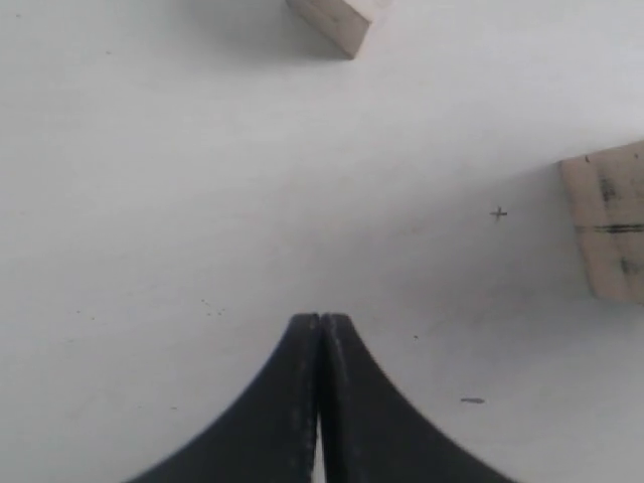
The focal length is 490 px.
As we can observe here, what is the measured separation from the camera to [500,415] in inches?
11.11

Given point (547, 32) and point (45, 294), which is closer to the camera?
point (45, 294)

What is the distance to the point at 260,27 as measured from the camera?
0.895 ft

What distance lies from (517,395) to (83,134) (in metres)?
0.278

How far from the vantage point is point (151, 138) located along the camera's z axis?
26.6 cm

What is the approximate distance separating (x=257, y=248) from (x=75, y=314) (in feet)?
0.327

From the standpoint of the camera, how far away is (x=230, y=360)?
268 millimetres

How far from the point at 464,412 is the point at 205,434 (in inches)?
9.64

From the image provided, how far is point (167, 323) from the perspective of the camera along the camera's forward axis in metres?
0.265

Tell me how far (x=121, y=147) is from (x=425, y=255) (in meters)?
0.176

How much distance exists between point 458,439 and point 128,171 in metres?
0.233

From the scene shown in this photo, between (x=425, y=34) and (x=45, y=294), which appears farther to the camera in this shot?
(x=425, y=34)

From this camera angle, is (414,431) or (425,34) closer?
(414,431)

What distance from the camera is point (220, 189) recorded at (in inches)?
10.61

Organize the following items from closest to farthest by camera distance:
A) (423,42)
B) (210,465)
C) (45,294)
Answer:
(210,465)
(45,294)
(423,42)

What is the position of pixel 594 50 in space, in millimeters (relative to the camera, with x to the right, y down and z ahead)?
(159, -98, 291)

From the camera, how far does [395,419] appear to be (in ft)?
0.244

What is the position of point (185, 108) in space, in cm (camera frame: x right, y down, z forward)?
(-7.3, -6.0, 26.8)

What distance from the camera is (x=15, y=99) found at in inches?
10.25

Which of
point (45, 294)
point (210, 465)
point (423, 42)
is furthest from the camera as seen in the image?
point (423, 42)

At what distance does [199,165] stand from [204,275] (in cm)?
5.9

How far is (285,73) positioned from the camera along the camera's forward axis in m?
0.274

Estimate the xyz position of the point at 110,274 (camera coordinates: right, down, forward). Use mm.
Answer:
(-111, 29, 263)
